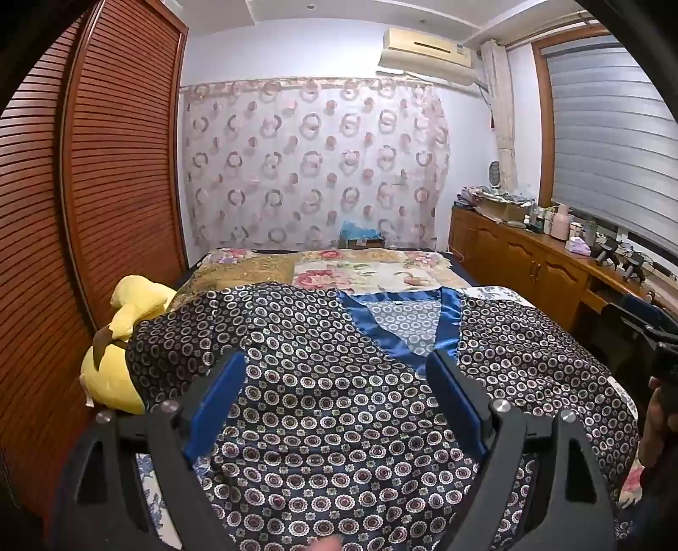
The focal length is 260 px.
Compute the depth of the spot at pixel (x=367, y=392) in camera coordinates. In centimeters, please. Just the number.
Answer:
27.0
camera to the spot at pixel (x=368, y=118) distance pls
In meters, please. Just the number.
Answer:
1.773
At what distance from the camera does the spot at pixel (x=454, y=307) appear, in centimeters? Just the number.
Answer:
43.3
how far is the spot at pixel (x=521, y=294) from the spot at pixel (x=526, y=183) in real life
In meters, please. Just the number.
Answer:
0.965
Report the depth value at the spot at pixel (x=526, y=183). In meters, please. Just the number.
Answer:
1.567
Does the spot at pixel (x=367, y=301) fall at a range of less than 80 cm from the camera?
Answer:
yes
